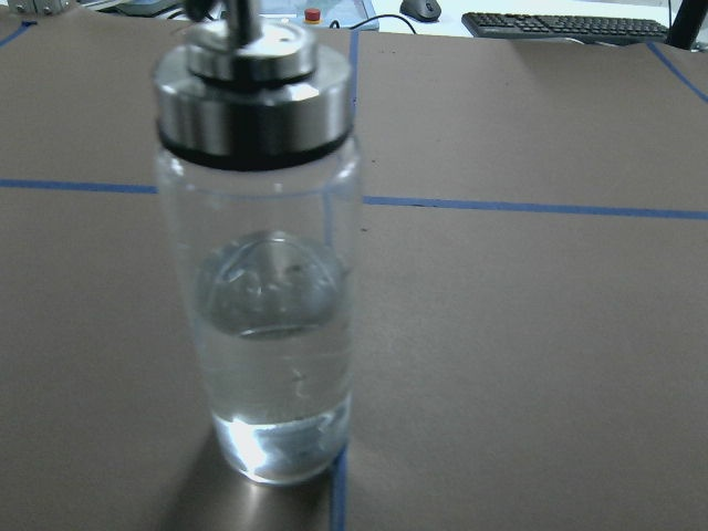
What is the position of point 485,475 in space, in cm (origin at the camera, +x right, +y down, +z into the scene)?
(5.7, 9.4, 22.6)

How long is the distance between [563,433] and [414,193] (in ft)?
0.69

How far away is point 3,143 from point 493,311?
40.5 centimetres

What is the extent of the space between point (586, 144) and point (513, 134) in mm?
67

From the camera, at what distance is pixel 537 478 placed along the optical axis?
0.23 metres

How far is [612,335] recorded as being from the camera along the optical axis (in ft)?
0.97

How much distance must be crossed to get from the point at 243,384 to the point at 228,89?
0.333 feet

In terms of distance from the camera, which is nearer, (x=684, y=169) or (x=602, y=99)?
(x=684, y=169)

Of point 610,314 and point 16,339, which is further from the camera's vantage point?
point 610,314

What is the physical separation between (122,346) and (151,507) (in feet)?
0.30

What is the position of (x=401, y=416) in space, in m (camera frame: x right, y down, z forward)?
(0.022, 0.073, 0.246)

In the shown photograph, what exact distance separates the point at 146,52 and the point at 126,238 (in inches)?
13.52

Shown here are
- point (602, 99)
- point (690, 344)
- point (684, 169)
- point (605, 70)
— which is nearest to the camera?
point (690, 344)

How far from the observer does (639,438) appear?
0.804 ft

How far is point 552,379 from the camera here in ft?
0.88

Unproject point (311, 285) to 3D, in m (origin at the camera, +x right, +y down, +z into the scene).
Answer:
(-0.014, 0.007, 0.164)

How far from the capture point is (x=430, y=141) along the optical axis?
460mm

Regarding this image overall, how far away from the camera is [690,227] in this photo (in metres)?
0.38

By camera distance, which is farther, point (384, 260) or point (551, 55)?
point (551, 55)

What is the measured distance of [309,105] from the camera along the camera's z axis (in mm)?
134

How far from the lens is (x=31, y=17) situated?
0.63m

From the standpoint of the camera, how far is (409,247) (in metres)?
0.34

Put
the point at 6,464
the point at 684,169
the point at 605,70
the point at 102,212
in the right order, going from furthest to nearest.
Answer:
the point at 605,70 > the point at 684,169 > the point at 102,212 > the point at 6,464
